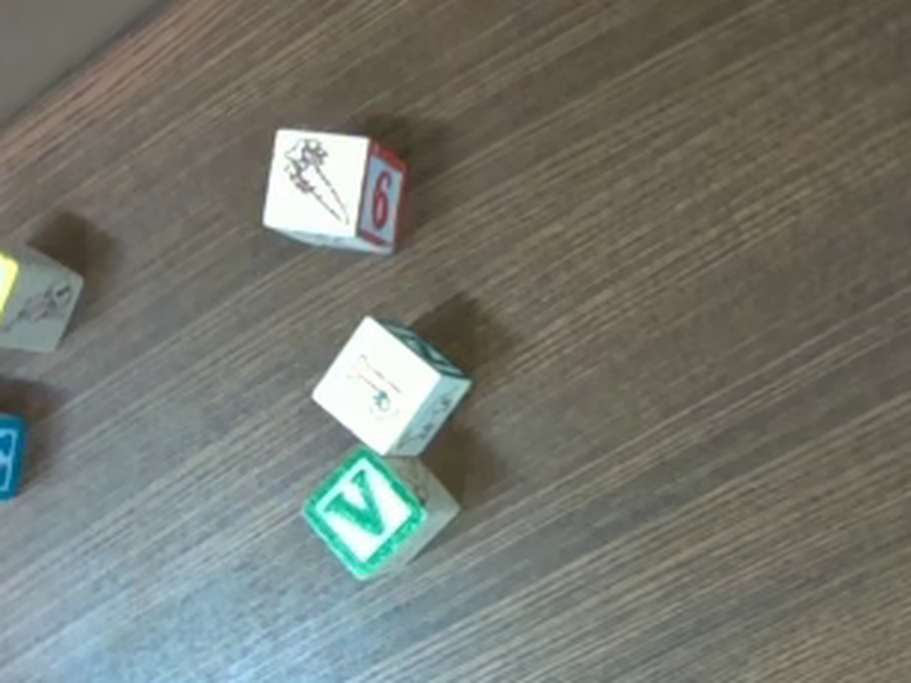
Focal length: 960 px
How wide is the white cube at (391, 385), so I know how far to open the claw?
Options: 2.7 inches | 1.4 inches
1.4 inches
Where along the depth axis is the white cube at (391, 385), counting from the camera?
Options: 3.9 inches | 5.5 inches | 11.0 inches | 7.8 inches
11.0 inches
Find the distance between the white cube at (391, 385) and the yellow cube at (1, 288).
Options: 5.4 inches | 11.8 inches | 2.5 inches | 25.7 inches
5.4 inches
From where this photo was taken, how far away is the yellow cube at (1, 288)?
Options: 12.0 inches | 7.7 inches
12.0 inches
